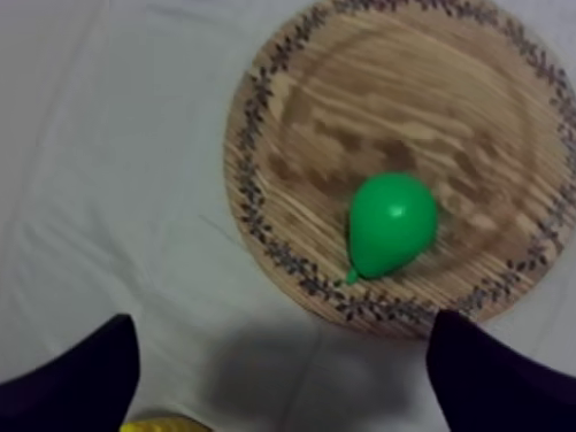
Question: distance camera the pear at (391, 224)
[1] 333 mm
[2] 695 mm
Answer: [1]

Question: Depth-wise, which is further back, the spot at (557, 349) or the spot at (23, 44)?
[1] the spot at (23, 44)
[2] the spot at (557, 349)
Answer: [1]

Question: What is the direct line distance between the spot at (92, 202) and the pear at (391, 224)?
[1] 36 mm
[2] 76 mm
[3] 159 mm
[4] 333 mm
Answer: [4]

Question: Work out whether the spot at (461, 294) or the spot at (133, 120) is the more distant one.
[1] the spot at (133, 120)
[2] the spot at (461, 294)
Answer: [1]

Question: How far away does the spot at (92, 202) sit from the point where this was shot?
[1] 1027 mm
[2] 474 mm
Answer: [2]

